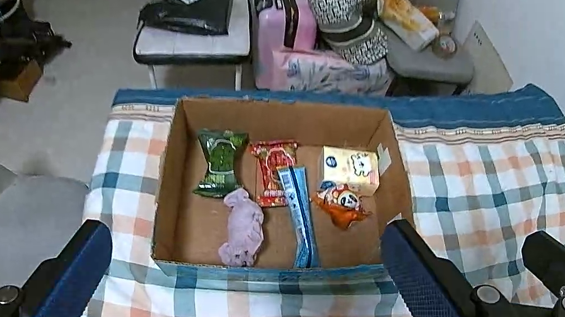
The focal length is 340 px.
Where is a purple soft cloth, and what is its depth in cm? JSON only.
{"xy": [242, 234], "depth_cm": 45.3}
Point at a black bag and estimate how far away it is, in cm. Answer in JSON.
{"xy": [195, 7], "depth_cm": 125.5}
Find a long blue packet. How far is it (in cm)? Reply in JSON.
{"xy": [299, 224], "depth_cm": 48.8}
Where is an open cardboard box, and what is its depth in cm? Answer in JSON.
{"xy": [175, 180], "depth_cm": 51.4}
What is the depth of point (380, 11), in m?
1.273
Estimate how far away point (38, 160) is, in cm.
139.8
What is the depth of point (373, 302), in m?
0.437
